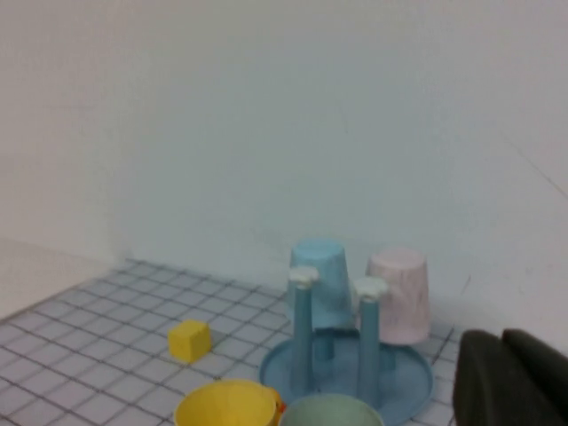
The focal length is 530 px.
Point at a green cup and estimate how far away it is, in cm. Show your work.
Pixel: (316, 410)
Opposite edges: (286, 410), (374, 410)
Size in the image = 374 − 286 = 88 px
True size ≈ 6.1 cm
Depth = focal length × true size / size in the image = 530 × 6.1 / 88 = 36.7 cm
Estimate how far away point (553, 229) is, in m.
0.534
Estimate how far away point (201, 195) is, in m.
0.745
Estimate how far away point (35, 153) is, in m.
0.899
